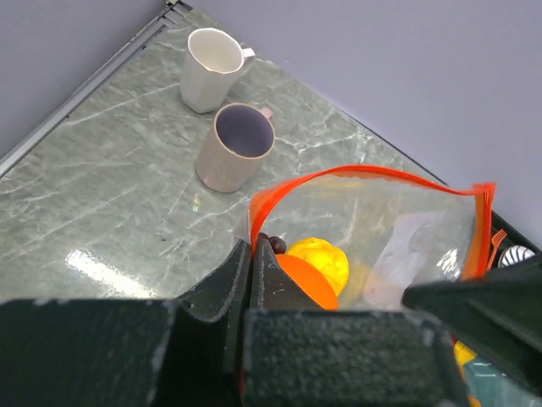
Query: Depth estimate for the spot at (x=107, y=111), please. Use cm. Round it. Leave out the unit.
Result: 49
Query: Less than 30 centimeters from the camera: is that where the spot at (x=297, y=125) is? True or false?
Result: false
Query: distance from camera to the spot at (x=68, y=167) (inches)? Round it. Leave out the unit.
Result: 17
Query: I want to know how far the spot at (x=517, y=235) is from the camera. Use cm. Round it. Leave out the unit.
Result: 77
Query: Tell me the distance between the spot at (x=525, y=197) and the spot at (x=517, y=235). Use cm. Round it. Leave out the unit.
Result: 12
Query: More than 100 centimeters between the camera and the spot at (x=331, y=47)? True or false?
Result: false
